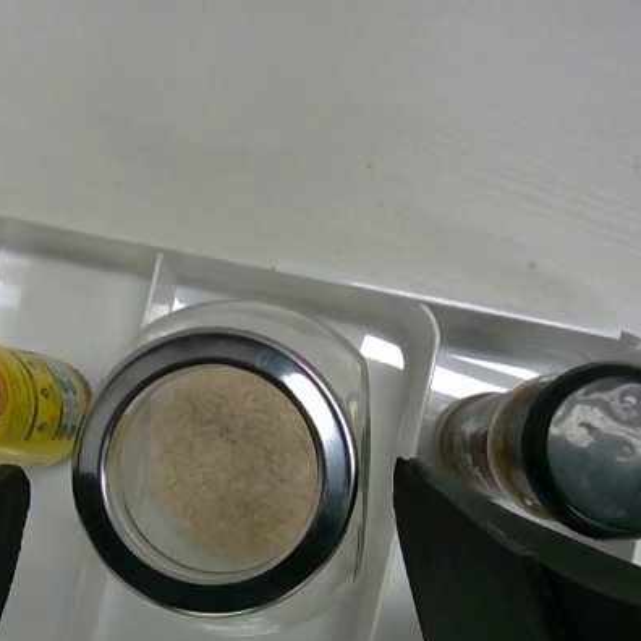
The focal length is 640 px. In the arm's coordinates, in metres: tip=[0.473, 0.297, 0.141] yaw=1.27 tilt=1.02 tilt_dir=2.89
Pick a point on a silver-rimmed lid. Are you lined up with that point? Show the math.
Silver-rimmed lid: at (186, 590)
Spot straight below the gripper: (243, 480)
Error right in the image ≈ -0.004 m
Error up in the image ≈ -0.024 m
Image right, in the arm's axes = (cos(yaw), sin(yaw)) = (cos(1.27), sin(1.27)) = (0.296, 0.955)
Image up, in the arm's axes = (-sin(yaw), cos(yaw)) = (-0.955, 0.296)
Move = error right * image right + error up * image up = -0.004 * (0.296, 0.955) + (-0.024) * (-0.955, 0.296) = (0.022, -0.011) m
Goal = tip + move = (0.473, 0.297) + (0.022, -0.011) = (0.495, 0.286) m
Length of the move = sqrt(0.022^2 + (-0.011)^2) = 0.025 m
Lined up (within 0.02 m)? 0.025 >= 0.02, so no
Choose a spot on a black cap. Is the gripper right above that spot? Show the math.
Black cap: at (614, 436)
Spot straight below the gripper: (243, 480)
Error right in the image ≈ 0.092 m
Error up in the image ≈ 0.008 m
Image right, in the arm's axes = (cos(yaw), sin(yaw)) = (cos(1.27), sin(1.27)) = (0.296, 0.955)
Image up, in the arm's axes = (-sin(yaw), cos(yaw)) = (-0.955, 0.296)
Move = error right * image right + error up * image up = 0.092 * (0.296, 0.955) + 0.008 * (-0.955, 0.296) = (0.020, 0.090) m
Goal = tip + move = (0.473, 0.297) + (0.020, 0.090) = (0.493, 0.387) m
Length of the move = sqrt(0.020^2 + 0.090^2) = 0.092 m
Lined up (within 0.02 m)? 0.092 >= 0.02, so no
